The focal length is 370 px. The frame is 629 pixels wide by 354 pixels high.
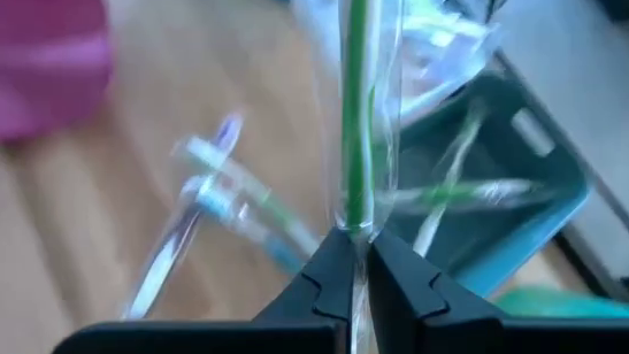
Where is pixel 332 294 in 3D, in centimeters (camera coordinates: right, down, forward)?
(0.3, 2.1, 6.5)

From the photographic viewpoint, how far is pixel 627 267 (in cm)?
148.9

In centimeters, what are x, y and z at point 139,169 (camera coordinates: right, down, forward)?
(-14.3, -0.6, 30.9)

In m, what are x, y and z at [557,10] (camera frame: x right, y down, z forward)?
(1.405, -0.962, 2.083)

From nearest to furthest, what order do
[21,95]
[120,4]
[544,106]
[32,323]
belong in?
[32,323] → [21,95] → [120,4] → [544,106]

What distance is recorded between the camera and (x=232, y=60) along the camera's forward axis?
0.372 meters

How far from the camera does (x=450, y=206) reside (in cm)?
33.4

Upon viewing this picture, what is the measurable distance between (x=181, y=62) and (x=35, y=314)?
23.4 cm

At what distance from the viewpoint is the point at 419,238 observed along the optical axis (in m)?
0.324

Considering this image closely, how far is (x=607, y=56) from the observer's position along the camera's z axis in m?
2.032

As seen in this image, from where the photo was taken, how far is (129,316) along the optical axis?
26.3cm

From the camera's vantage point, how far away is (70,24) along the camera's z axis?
32.4 cm

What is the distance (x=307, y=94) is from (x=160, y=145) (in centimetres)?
14.8

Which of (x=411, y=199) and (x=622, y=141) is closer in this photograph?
(x=411, y=199)

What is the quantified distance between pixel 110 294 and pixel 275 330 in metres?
0.283

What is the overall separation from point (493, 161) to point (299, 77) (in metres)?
0.221

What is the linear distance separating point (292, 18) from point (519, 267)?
33.0cm

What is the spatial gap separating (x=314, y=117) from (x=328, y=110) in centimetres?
1.7

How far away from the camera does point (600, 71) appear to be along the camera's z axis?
1.960 m

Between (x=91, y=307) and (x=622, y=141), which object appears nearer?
(x=91, y=307)

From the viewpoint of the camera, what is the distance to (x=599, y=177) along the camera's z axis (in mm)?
1652

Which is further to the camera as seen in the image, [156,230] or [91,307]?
[156,230]

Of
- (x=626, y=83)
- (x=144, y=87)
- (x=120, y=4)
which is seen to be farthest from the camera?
(x=626, y=83)
